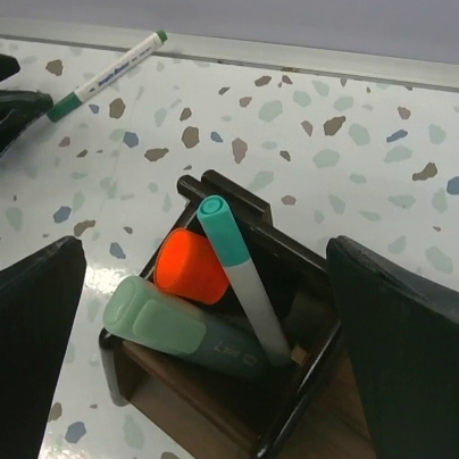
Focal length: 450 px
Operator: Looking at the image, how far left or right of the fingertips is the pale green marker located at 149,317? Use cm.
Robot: That's 2cm left.
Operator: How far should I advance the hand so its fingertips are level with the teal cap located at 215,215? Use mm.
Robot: I'd say 18mm.
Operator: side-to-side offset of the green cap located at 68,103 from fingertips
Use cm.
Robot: Looks like 12cm left.
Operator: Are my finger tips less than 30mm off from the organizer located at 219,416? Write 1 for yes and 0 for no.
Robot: 0
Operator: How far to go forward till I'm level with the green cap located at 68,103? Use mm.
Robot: Something like 219mm.
